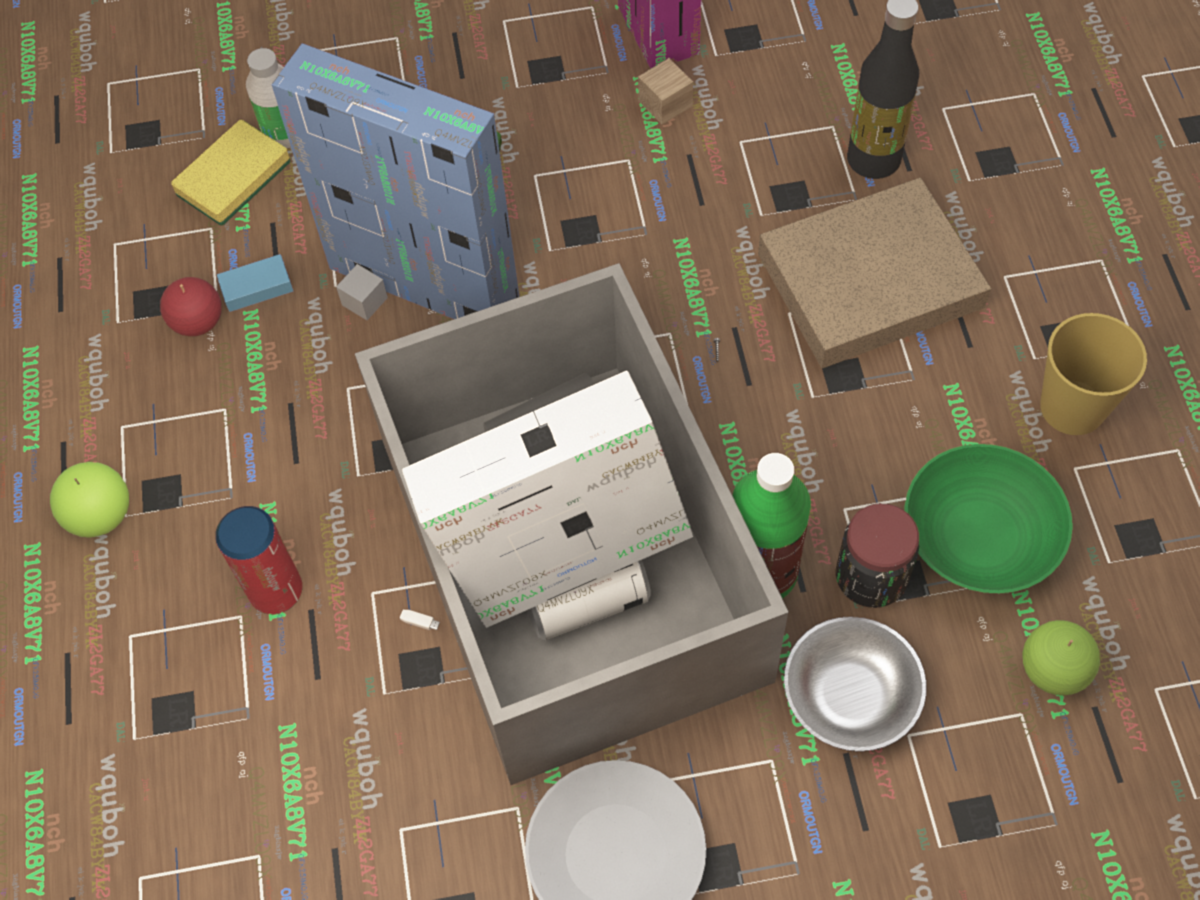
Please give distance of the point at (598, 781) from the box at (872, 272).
I get 2.0 feet.

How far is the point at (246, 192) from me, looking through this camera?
5.7 feet from the camera.

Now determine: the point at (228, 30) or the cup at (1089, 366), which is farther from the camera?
The more distant is the point at (228, 30).

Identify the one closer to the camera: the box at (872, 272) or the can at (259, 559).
It's the can.

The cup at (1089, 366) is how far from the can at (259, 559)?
Straight line: 2.7 feet.

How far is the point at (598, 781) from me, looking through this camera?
Around 4.6 feet.

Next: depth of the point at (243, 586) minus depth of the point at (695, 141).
-1.0 feet.

